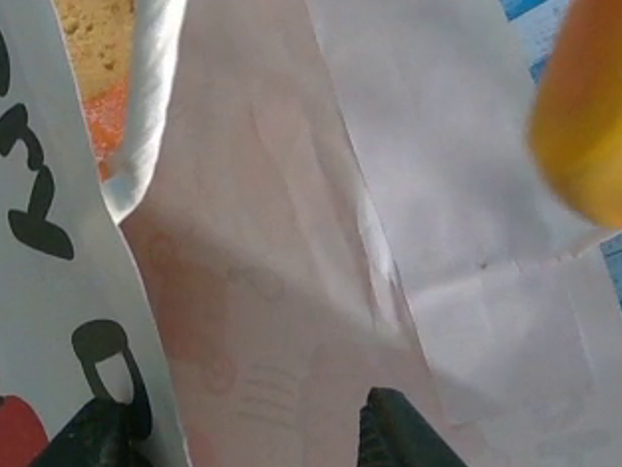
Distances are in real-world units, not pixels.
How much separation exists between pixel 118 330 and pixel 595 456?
0.132 metres

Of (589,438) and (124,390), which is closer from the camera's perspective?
(124,390)

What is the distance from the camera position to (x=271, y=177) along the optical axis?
0.249 meters

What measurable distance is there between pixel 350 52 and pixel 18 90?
0.478 feet

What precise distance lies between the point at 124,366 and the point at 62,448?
0.057 feet

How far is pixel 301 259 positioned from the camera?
246 millimetres

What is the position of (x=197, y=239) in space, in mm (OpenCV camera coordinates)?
(-40, 2, 270)

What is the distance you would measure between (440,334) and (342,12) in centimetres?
9.6

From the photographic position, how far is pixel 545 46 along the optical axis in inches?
34.12

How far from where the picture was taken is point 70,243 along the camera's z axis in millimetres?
94

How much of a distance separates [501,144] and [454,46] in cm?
3.0

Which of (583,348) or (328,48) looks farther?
(328,48)

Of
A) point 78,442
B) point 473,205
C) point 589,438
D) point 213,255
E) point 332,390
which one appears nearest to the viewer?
point 78,442

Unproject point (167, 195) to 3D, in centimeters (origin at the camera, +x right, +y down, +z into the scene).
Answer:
(-5.2, -1.4, 27.7)

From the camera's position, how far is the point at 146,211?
283 mm

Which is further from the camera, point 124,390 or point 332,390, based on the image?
point 332,390

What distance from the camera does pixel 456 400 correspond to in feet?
0.706

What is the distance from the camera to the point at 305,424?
241mm

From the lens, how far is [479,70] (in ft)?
0.691

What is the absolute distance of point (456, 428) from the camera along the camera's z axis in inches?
8.42

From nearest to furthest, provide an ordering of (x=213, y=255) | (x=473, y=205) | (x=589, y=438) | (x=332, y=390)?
(x=589, y=438), (x=473, y=205), (x=332, y=390), (x=213, y=255)

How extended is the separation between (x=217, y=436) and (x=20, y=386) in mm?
153

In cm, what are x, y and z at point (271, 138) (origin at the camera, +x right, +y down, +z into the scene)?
(-1.3, -3.1, 24.7)
